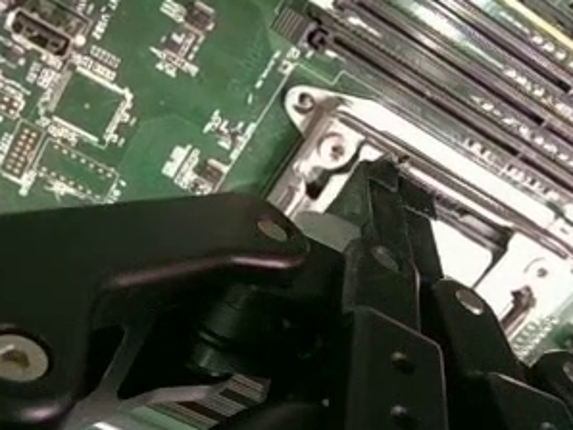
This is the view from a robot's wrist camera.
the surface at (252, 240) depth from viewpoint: 0.11 m
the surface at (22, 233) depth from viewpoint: 0.09 m
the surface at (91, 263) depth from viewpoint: 0.09 m
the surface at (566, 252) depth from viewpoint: 0.21 m
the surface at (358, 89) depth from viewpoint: 0.19 m
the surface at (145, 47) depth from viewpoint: 0.19 m
